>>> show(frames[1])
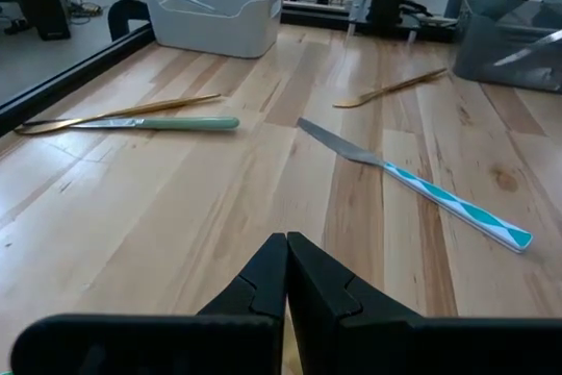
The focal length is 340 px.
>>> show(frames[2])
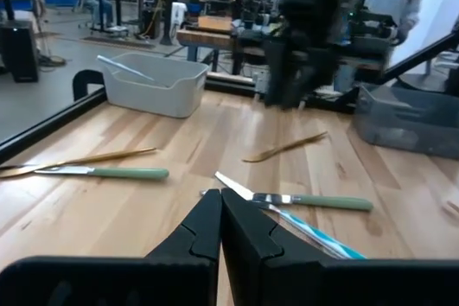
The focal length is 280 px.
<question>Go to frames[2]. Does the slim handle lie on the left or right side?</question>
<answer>left</answer>
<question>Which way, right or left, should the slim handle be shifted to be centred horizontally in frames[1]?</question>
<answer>left</answer>
